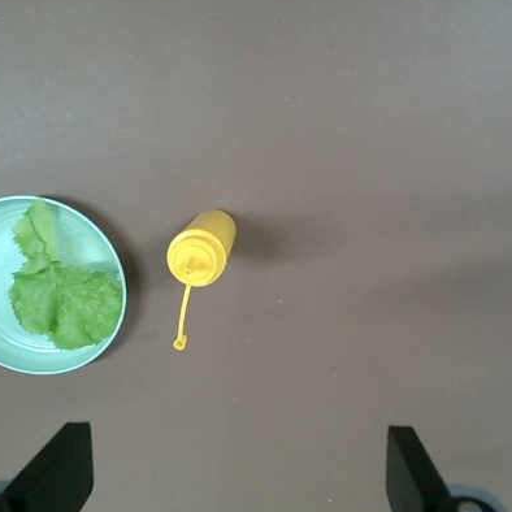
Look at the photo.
[INFO] the leaf seen at (60, 299) offset from gripper (L/R): left: 22.2 centimeters
[INFO] tool tip to the leaf seen at (60, 299) along axis: 38.2 centimeters
